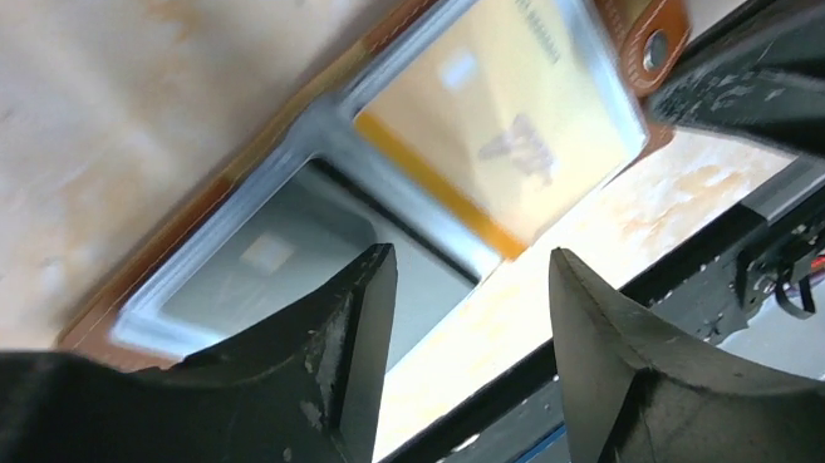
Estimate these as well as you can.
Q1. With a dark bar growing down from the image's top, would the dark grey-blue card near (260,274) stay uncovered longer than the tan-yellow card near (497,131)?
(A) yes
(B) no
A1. A

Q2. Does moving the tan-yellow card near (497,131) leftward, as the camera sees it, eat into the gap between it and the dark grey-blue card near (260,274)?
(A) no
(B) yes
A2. B

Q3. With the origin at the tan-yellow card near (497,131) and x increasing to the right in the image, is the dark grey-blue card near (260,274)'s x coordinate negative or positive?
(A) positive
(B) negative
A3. B

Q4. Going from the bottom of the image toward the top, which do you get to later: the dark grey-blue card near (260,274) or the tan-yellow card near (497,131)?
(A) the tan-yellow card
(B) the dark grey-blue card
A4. A

